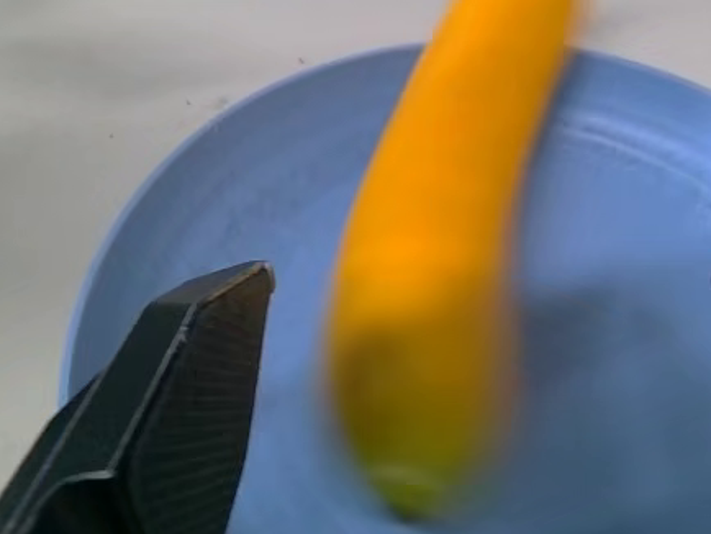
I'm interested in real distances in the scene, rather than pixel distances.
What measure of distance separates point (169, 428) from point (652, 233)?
0.156 metres

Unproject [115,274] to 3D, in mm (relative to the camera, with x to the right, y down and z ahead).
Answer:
(-56, 2, 156)

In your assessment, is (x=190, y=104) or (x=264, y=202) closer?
(x=264, y=202)

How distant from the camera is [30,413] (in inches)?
5.94

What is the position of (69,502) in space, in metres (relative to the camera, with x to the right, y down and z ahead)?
(-0.025, 0.021, 0.059)

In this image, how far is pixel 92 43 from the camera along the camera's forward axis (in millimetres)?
248

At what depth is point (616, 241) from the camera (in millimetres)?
179

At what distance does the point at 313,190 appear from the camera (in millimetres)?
189

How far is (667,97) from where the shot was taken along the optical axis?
7.34 inches

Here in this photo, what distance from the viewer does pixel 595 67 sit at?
193 millimetres

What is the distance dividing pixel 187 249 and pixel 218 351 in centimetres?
9.5

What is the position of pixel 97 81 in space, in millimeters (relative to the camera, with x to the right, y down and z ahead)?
(-91, -66, 232)

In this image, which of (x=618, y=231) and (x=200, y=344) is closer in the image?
(x=200, y=344)

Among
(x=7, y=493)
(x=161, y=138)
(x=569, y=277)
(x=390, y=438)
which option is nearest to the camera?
(x=7, y=493)

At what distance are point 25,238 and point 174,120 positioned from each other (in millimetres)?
61

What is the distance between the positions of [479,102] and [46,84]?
0.511 ft

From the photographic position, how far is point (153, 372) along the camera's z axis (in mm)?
68

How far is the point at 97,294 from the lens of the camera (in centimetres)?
15.1

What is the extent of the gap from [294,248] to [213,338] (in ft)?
0.325

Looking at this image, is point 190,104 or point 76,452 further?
point 190,104

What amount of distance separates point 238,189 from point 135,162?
0.135 feet

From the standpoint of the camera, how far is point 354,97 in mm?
199

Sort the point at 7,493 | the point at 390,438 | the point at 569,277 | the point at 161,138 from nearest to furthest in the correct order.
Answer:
1. the point at 7,493
2. the point at 390,438
3. the point at 569,277
4. the point at 161,138
